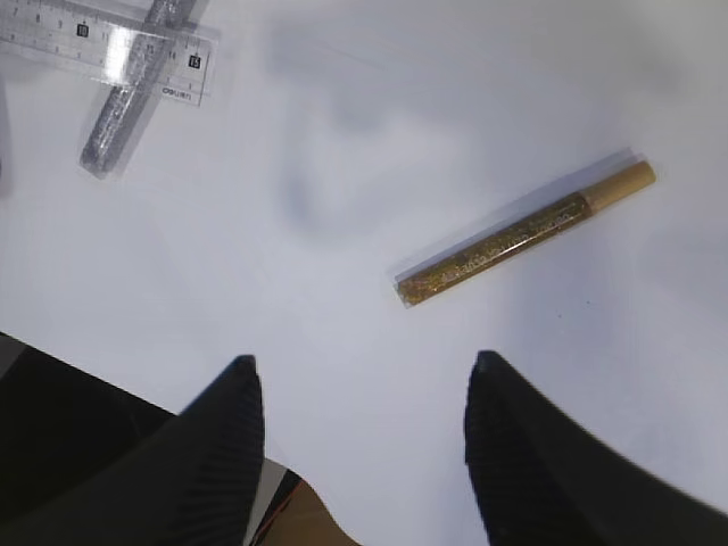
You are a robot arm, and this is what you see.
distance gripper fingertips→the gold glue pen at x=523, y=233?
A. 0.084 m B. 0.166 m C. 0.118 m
B
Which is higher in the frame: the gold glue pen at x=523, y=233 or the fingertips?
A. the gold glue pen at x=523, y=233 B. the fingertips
A
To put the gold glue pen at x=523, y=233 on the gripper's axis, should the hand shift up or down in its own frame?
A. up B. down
B
